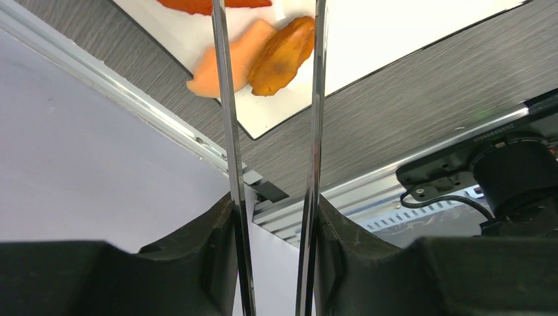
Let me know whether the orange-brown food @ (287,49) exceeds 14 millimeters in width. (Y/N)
Y.
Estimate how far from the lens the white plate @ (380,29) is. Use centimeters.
19.1 centimeters.
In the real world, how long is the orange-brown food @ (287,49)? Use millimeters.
66 millimeters.
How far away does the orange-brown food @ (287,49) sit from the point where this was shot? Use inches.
7.6 inches.
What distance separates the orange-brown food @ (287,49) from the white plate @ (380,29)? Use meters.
0.064 meters.
